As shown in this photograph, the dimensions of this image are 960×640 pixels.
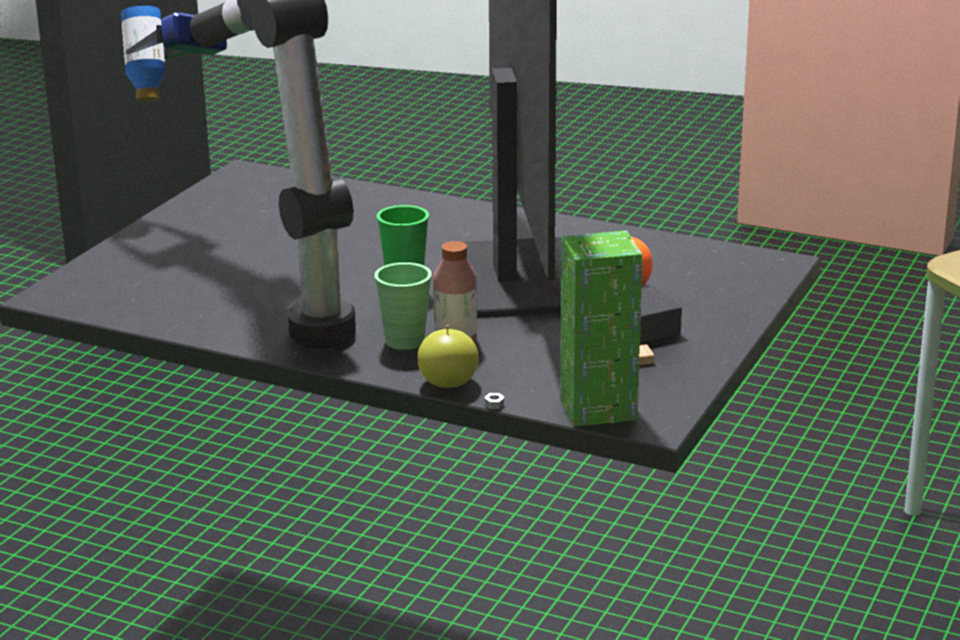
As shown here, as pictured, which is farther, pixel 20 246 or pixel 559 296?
pixel 20 246

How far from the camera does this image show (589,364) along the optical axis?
206.5cm

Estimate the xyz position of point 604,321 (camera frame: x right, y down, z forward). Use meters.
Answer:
(0.136, 0.002, 2.045)

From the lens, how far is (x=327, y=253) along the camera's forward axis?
2.243 m

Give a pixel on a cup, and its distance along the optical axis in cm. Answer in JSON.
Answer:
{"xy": [403, 234], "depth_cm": 236.5}

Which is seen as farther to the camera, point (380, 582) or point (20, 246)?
point (20, 246)

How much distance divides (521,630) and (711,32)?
8.502 feet

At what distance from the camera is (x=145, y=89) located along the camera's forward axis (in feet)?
8.419

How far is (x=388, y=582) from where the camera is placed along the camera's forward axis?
3.003 meters

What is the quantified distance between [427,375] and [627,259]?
0.960 feet

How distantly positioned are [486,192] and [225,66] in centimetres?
124.3

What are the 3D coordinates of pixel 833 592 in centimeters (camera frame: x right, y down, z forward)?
(56.0, 43.2, 296.5)

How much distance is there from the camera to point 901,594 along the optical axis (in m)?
2.958

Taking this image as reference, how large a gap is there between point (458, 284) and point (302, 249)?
192mm

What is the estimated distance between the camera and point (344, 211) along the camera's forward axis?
87.63 inches

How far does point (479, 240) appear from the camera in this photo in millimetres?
2572

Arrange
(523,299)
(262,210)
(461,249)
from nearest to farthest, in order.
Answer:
(461,249)
(523,299)
(262,210)

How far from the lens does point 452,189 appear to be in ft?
14.847
